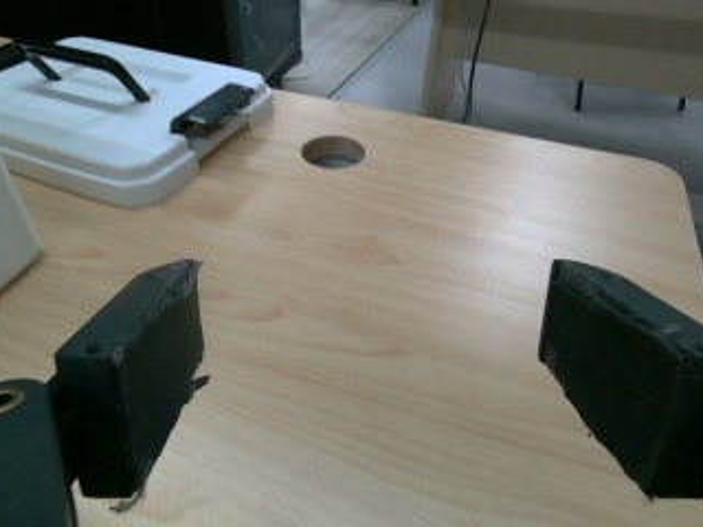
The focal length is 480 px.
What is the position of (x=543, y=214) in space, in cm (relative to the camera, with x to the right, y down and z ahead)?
(12.6, -3.2, 31.7)

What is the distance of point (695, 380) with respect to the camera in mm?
64

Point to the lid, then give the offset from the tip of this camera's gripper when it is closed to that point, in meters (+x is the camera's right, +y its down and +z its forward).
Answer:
(104, 108), offset (-0.189, -0.122, 0.235)

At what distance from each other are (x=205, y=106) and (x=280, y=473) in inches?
10.01

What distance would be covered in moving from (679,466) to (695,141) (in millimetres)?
2001

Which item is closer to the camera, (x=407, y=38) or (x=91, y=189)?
(x=91, y=189)

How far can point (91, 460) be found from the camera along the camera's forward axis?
66 millimetres

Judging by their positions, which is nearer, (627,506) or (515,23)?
(627,506)

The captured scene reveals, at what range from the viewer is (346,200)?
0.321 metres

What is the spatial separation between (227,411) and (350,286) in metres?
0.094

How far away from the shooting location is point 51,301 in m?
0.247

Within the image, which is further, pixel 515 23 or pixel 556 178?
pixel 515 23

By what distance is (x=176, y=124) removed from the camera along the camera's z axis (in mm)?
321

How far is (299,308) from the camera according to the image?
0.821 feet

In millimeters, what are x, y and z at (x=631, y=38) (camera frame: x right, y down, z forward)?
(664, -535, 1153)

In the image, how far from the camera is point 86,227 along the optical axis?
0.293 meters

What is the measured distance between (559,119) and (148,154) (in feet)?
5.759

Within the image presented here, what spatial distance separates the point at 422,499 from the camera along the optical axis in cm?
18.3
